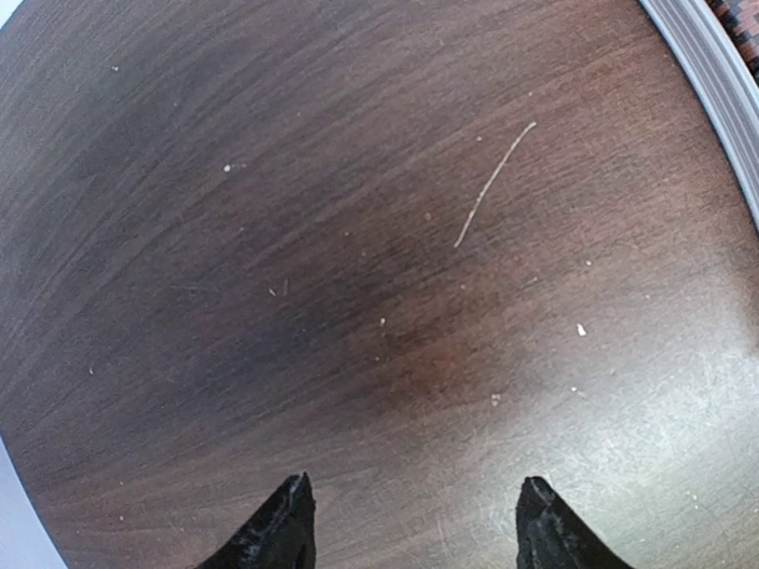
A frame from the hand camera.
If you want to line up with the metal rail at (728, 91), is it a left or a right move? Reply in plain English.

Right, as far as I can tell.

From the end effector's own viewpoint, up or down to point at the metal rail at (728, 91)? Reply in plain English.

Camera frame says up.

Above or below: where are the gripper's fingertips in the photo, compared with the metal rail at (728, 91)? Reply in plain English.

In the photo, the gripper's fingertips are below the metal rail at (728, 91).

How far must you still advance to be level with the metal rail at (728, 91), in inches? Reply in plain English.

The metal rail at (728, 91) is 2.7 inches ahead.

